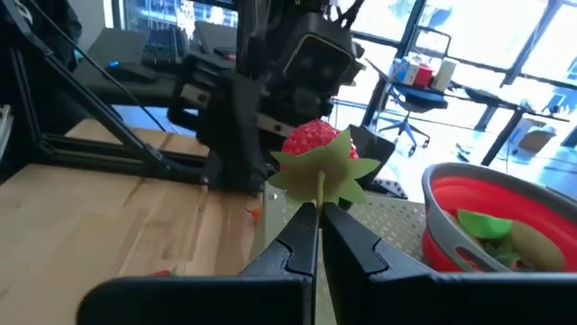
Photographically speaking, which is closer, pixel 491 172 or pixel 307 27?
pixel 307 27

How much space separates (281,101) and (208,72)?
59mm

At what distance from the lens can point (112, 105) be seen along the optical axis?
2.298 ft

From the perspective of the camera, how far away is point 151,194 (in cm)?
51.4

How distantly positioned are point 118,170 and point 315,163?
54.8 centimetres

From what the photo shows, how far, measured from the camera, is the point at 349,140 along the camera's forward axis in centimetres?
10.6

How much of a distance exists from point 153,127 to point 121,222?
1.052 feet

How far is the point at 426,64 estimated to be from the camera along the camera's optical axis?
2.087 metres

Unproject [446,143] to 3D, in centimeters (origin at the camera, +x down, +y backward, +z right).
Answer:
(-21.1, -339.7, 178.5)

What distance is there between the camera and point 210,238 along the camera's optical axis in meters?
0.461

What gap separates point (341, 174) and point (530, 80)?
4.766 m

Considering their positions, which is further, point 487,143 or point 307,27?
point 487,143

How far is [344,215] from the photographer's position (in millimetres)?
91

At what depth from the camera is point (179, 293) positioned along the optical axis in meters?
0.034

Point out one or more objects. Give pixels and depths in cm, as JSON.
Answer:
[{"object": "small red toy strawberry", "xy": [318, 143], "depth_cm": 11.0}]

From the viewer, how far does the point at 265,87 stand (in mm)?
233

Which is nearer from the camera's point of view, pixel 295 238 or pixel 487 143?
pixel 295 238

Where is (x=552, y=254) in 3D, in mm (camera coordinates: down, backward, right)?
(91, -284, 254)
